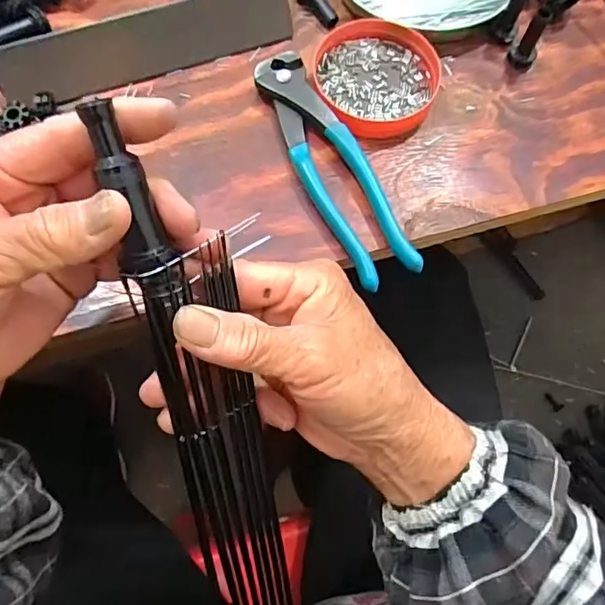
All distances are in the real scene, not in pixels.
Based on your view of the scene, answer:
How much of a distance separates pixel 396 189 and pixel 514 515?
19.5 centimetres

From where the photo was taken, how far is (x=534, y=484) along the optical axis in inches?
9.01

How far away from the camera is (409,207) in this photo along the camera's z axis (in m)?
0.326

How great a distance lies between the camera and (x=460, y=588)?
222 mm

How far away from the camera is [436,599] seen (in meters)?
0.227

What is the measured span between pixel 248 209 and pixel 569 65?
24.9 centimetres

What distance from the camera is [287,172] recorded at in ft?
1.084

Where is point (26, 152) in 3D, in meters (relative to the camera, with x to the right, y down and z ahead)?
(-0.103, -0.056, 0.199)

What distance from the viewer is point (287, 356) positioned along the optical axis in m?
0.215

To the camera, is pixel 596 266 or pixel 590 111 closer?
pixel 590 111

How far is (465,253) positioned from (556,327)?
0.257 meters

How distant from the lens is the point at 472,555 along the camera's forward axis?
22.4cm

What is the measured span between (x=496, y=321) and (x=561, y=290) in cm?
16.0

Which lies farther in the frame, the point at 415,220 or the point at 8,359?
the point at 415,220

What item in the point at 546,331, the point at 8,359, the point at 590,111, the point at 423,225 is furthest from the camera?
the point at 546,331

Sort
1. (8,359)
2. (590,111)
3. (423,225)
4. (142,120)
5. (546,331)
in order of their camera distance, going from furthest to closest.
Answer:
1. (546,331)
2. (590,111)
3. (423,225)
4. (8,359)
5. (142,120)

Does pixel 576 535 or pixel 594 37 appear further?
pixel 594 37

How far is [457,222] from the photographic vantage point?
323mm

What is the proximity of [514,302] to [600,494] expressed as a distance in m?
0.420

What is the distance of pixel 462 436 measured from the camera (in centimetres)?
24.4

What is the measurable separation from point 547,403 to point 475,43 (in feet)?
2.873

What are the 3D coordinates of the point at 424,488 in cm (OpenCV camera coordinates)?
(5.6, 8.5, 24.3)

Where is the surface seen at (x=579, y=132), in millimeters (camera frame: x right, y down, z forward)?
(184, -113, 351)
